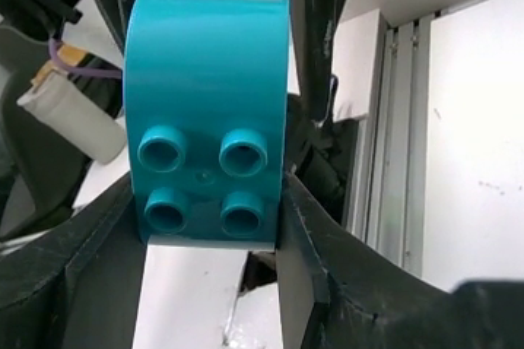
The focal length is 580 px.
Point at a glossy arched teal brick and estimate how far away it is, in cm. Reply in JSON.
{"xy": [206, 70], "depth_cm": 10.9}
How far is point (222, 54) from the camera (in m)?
0.109
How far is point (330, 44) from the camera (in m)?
0.165
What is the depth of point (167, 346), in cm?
66.2
